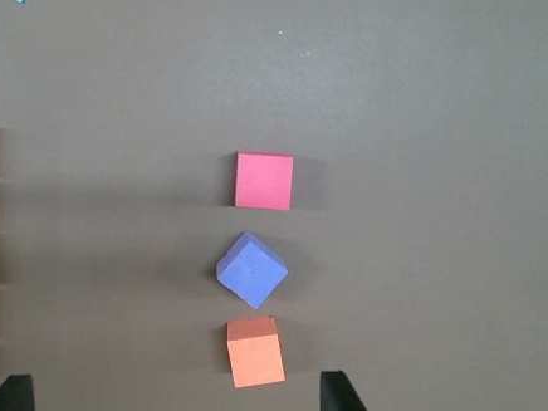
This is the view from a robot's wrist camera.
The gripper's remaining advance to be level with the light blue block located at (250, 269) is 0.379 metres.
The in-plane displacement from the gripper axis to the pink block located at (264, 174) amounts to 0.073 metres to the right and 0.047 metres up.
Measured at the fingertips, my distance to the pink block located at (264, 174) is 0.385 metres.
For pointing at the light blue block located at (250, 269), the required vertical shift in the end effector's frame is down.
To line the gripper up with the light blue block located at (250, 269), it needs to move 0.060 metres to the right.
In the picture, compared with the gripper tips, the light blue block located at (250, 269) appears higher.
